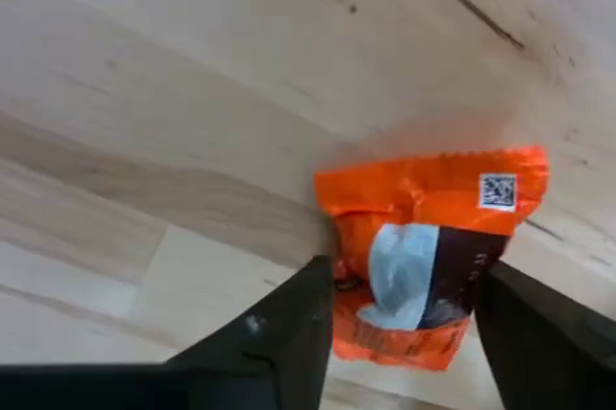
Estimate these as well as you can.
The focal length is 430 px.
Centering the claw on the packet at [429, 212] means moving it 0.00 metres right and 0.02 metres up.
